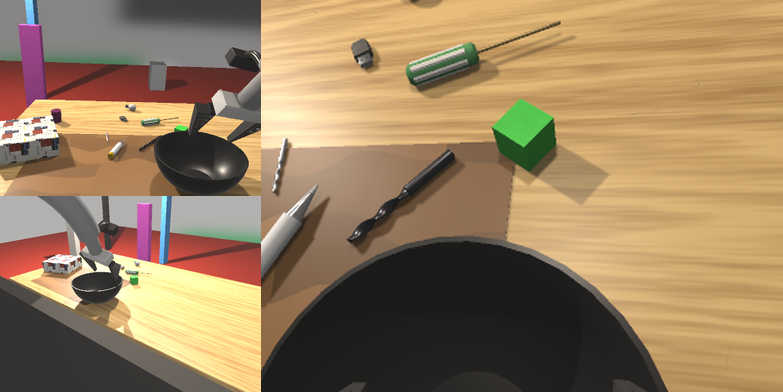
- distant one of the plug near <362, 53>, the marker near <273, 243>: The plug
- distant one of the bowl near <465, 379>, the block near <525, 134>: The block
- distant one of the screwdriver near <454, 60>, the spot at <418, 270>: The screwdriver near <454, 60>
